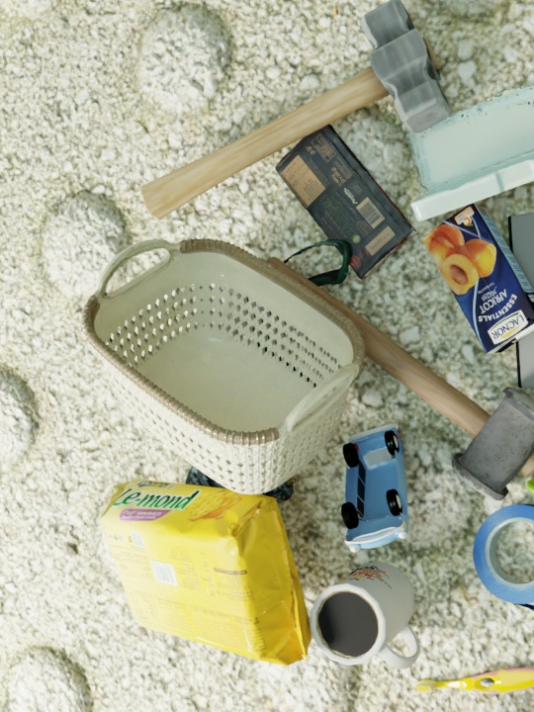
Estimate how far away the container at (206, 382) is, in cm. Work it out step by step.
Opposite edges: (110, 264), (328, 439)
Actual span ≈ 26.0 cm
Span in the image = sqrt((328 - 110)^2 + (439 - 264)^2) = 280 px
Focal length ≈ 910 px
Distance = focal length * actual span / span in the image = 910 * 26.0 / 280 = 84.5 cm
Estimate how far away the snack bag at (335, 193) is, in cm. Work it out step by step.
Opposite edges: (297, 143), (387, 256)
Actual span ≈ 14.4 cm
Span in the image = sqrt((387 - 297)^2 + (256 - 143)^2) = 144 px
Distance = focal length * actual span / span in the image = 910 * 14.4 / 144 = 91.0 cm
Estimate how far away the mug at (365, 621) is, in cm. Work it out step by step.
Opposite edges: (310, 612), (413, 612)
Actual span ≈ 9.9 cm
Span in the image = 413 - 310 = 103 px
Distance = focal length * actual span / span in the image = 910 * 9.9 / 103 = 87.5 cm
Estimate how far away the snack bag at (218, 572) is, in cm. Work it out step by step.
Opposite edges: (117, 572), (297, 572)
Actual span ≈ 17.6 cm
Span in the image = 297 - 117 = 180 px
Distance = focal length * actual span / span in the image = 910 * 17.6 / 180 = 89.0 cm
